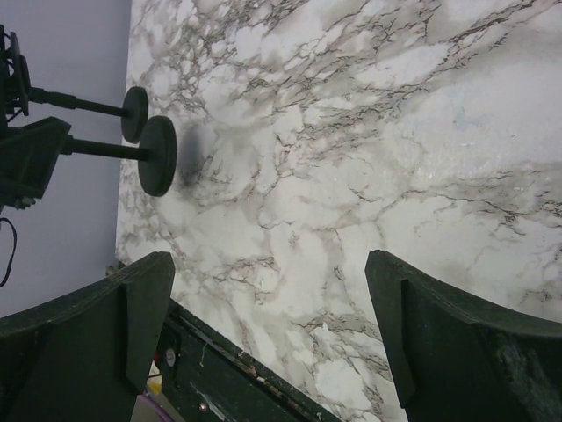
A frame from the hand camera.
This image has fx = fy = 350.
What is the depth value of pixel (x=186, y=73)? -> 20.5 inches or so.
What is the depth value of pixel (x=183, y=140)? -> 20.6 inches or so.
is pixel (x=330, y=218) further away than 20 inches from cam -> no
